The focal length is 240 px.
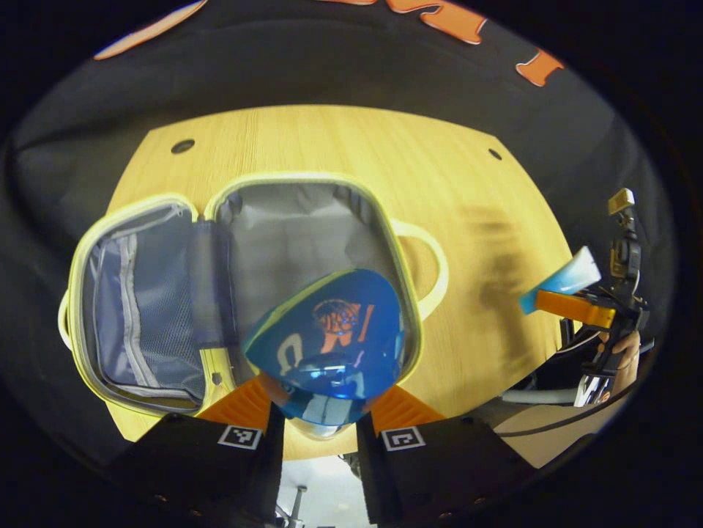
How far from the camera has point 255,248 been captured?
285 mm

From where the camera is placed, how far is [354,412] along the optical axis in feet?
0.23

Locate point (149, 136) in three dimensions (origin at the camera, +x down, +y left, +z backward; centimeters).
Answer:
(-37.4, 48.4, -33.2)

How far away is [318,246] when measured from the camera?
0.31 m

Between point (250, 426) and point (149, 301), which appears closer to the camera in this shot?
point (250, 426)

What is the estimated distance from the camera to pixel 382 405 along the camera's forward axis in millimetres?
89

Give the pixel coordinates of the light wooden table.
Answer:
[498, 219]

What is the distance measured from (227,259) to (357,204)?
7.70 inches

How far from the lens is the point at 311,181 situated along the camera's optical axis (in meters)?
0.30

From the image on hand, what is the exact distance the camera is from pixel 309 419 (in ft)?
0.24

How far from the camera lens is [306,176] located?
0.955 ft

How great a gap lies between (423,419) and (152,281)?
317 mm

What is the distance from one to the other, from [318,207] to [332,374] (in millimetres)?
294

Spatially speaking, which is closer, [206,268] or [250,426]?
[250,426]

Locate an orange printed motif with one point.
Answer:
(329, 345)

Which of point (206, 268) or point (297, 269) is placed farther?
point (297, 269)

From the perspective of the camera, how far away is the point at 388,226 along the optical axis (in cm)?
29.5

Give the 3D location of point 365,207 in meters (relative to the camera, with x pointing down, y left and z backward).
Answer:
(-0.090, -0.020, -0.319)
